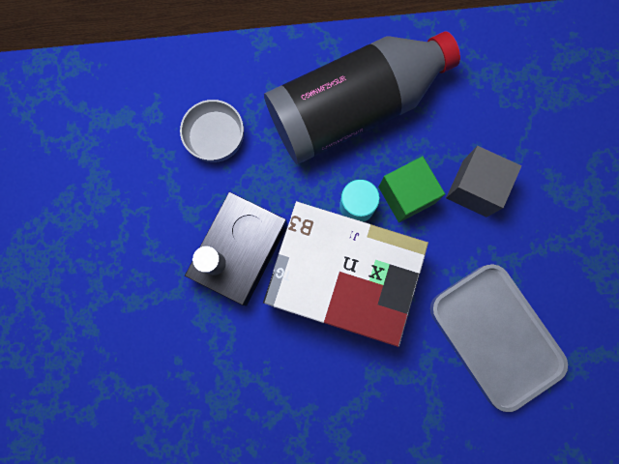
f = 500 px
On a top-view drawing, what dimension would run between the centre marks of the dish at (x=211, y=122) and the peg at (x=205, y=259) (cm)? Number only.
11.3
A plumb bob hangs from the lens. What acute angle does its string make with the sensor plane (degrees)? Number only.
81
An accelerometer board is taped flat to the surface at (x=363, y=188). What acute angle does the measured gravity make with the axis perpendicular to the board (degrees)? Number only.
0
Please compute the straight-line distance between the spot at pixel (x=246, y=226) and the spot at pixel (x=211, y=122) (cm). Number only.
10.3
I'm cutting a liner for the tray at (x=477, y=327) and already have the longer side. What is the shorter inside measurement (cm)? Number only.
6.3
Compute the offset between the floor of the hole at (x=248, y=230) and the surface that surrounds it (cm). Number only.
0.4
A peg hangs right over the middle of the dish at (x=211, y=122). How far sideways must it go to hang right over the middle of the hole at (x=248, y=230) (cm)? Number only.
9.3
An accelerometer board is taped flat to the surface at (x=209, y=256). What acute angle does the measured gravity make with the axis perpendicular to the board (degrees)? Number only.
0
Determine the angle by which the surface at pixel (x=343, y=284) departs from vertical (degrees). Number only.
90
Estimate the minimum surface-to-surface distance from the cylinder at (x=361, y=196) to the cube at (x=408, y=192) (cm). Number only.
0.9
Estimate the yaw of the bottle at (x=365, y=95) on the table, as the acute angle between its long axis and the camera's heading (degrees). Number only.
66
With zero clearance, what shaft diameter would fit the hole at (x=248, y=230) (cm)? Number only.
2.6
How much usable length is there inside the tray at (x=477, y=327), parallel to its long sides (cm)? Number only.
9.8
